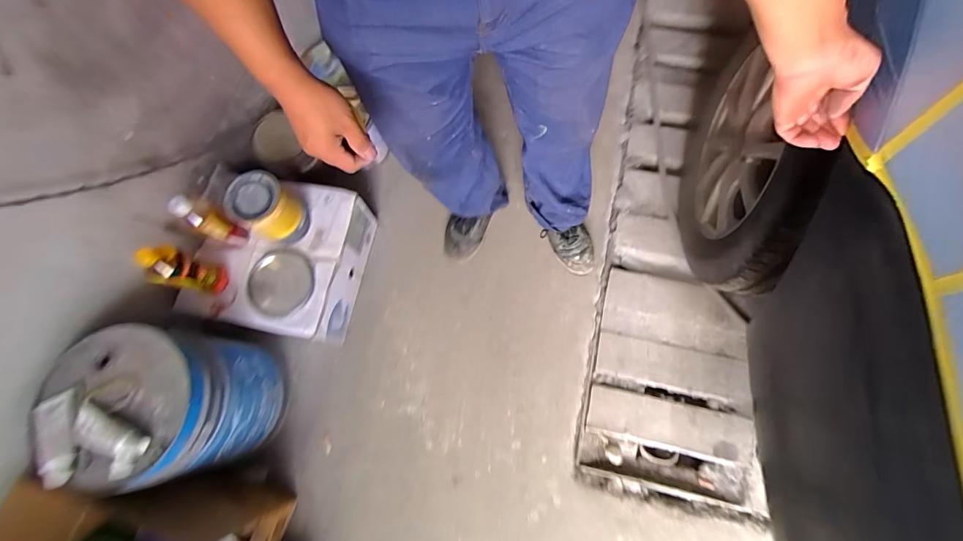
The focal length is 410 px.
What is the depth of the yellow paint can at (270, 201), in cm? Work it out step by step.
Opposite edges: (229, 183), (305, 233)
Actual size ≈ 19.3 cm
Apparent size = √((305 - 229)² + (233 - 183)²) = 91 px
Distance = focal length × actual size / apparent size = 410 × 19.3 / 91 = 87.0 cm
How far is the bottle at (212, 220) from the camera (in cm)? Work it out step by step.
Opposite edges: (173, 196), (243, 244)
Actual size ≈ 17.3 cm
Apparent size = √((243 - 173)² + (244 - 196)²) = 85 px
Distance = focal length × actual size / apparent size = 410 × 17.3 / 85 = 83.4 cm
